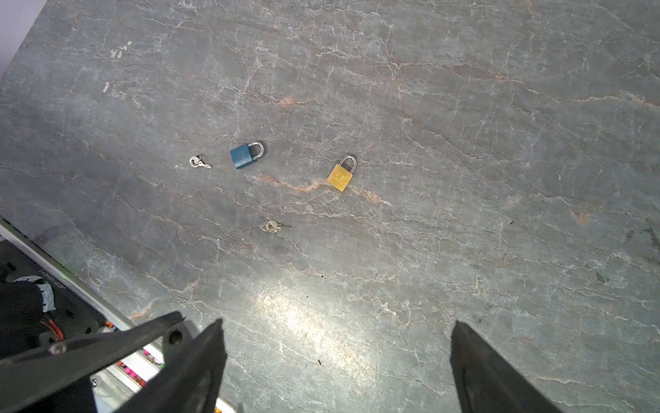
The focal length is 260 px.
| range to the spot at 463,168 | 12.4 in. |
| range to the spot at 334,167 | 12.7 in. |
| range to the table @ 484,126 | 12.3 in. |
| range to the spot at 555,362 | 11.7 in. |
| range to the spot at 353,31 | 13.2 in. |
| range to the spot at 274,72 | 13.7 in. |
